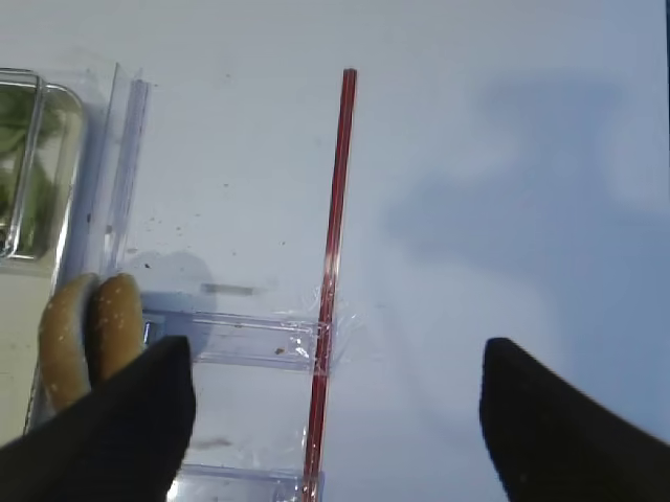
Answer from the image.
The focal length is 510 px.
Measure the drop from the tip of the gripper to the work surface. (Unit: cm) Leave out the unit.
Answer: 27.0
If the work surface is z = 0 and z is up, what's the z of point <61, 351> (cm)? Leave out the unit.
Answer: 9.9
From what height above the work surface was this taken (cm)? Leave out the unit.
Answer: 39.3
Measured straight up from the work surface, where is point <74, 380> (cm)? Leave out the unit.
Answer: 9.3
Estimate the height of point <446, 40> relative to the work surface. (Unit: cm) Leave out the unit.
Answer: 0.0
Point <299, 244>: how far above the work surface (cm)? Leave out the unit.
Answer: 0.0
